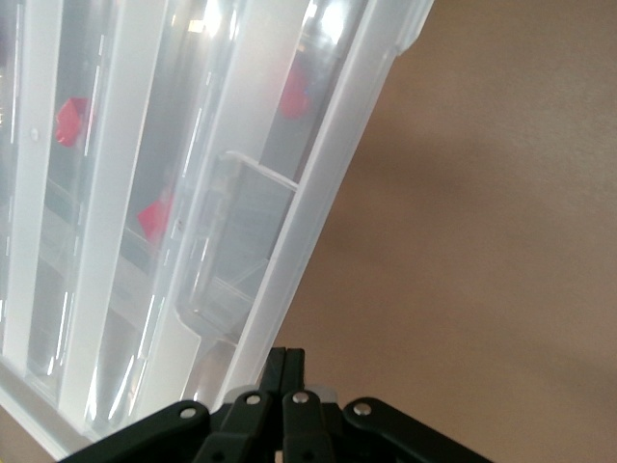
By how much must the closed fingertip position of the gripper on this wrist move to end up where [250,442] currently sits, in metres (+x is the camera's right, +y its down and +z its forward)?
(-0.004, -0.009, -0.073)

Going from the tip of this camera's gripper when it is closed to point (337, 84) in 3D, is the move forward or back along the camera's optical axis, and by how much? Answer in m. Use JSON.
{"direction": "back", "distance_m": 0.035}

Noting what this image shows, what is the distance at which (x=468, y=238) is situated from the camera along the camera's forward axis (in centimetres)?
27.9

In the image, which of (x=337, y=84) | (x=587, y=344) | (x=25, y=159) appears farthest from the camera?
(x=587, y=344)

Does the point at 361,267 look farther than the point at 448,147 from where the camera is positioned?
Yes

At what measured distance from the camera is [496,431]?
0.988 feet

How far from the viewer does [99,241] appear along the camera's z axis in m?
0.23

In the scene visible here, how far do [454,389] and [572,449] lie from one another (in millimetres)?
89

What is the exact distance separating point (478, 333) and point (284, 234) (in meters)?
0.22

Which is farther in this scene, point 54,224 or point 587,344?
point 587,344

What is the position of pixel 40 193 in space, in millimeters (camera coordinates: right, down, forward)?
(-166, -24, 227)

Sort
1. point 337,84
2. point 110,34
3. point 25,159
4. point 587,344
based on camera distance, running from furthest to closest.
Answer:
point 587,344 > point 25,159 > point 110,34 > point 337,84

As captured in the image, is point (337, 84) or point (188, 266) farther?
point (188, 266)

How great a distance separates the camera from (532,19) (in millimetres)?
234

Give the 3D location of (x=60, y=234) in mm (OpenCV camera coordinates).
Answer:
(-159, 1, 234)

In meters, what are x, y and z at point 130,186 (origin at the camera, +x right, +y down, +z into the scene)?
(-0.106, -0.027, 0.219)

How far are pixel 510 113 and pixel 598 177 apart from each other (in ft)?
0.23

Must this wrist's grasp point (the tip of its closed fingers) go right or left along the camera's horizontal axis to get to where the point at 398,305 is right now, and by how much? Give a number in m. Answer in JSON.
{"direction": "right", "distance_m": 0.084}

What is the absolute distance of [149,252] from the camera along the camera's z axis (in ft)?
0.75

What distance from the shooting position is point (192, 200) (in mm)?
217

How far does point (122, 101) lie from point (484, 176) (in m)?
0.24

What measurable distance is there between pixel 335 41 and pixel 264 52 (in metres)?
0.04

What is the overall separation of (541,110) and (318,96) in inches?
5.99

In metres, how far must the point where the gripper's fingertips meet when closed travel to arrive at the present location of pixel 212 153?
0.12

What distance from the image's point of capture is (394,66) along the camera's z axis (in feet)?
0.90

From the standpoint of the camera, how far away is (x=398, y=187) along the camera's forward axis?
292 millimetres

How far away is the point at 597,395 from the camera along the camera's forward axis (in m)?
0.27
